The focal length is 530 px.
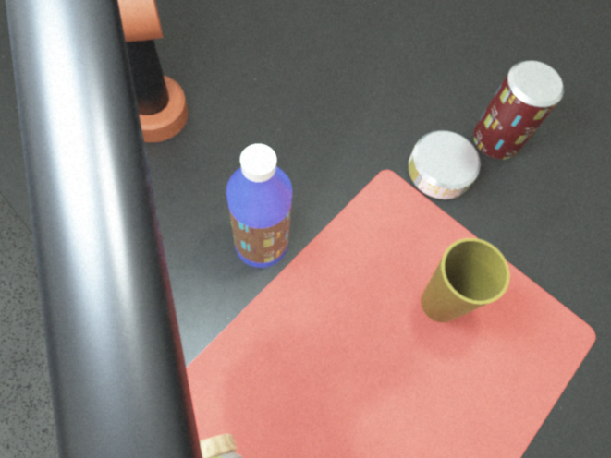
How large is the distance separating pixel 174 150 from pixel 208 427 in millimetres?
333

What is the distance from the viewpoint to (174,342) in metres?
0.21

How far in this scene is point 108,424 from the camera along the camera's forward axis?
0.18 m

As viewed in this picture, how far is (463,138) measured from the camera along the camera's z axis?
660 mm

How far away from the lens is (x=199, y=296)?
592mm

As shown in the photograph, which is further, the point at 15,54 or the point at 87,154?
the point at 15,54

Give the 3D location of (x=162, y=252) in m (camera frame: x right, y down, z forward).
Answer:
(-0.061, 0.010, 0.225)

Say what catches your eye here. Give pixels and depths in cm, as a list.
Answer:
- bottle (260, 208): 48.2 cm
- can (444, 164): 64.2 cm
- cup (468, 277): 57.1 cm

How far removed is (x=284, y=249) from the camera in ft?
1.97

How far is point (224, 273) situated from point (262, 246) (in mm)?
81

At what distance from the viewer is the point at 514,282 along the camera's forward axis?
24.49 inches

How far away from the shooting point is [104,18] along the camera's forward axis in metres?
0.24

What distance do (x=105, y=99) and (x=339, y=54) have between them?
1.880 feet

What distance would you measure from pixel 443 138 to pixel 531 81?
12.0 cm

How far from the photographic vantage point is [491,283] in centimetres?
53.1

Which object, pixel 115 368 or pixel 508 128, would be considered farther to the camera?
pixel 508 128

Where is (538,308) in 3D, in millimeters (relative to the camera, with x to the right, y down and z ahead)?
(275, 94, 610)

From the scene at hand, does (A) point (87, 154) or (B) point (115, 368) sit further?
(A) point (87, 154)
